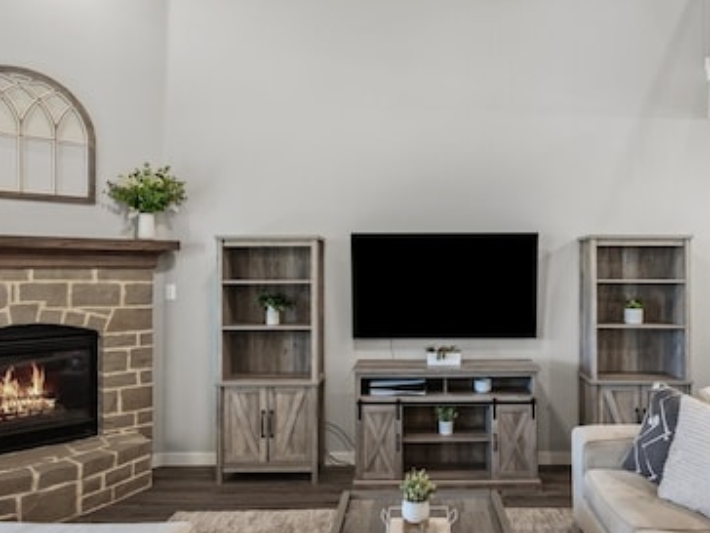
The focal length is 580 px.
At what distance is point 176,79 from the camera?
4.44 m

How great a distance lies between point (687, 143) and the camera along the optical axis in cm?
402

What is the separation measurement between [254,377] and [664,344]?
118 inches

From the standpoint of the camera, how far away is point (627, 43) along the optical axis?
4.07 meters

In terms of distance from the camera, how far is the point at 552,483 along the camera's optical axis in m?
3.78

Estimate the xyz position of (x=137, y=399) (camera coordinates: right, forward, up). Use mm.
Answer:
(-1473, 4232, -914)

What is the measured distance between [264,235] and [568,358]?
94.2 inches

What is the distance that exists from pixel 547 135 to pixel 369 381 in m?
2.21

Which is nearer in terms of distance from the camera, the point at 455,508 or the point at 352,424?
the point at 455,508

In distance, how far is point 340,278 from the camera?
4.33m

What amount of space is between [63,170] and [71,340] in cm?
113

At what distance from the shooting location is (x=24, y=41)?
396 centimetres

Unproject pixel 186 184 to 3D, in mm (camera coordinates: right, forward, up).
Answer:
(-1214, 4437, 607)

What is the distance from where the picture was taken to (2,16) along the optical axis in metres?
3.88

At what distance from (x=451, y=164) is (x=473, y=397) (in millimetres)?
1684

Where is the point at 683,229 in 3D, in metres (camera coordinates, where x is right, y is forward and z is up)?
(2.46, 4.05, 0.28)

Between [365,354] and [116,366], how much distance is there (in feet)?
5.54

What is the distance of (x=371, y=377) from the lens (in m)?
3.95

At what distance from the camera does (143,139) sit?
4.36 meters
